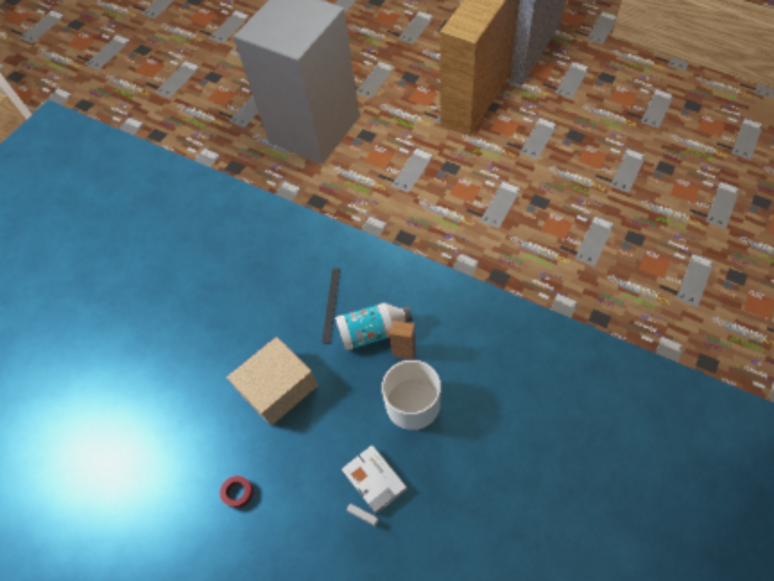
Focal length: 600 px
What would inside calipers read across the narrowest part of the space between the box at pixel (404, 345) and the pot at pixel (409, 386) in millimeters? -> 41 millimeters.
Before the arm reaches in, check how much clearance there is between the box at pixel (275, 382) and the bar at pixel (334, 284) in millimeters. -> 63 millimeters.
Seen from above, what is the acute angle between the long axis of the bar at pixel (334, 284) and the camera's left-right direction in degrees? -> 85°.
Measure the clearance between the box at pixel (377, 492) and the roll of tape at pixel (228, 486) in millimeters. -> 158 millimeters.
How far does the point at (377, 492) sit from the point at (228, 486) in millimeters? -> 258 millimeters.
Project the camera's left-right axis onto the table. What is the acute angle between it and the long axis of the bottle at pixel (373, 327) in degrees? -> 16°.
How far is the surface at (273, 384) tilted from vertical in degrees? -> 90°.
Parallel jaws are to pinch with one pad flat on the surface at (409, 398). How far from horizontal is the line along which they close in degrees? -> 90°.
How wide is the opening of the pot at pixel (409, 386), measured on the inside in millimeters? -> 97 millimeters.
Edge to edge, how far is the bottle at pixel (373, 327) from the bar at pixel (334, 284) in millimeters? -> 18 millimeters.
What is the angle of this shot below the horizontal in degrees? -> 58°.
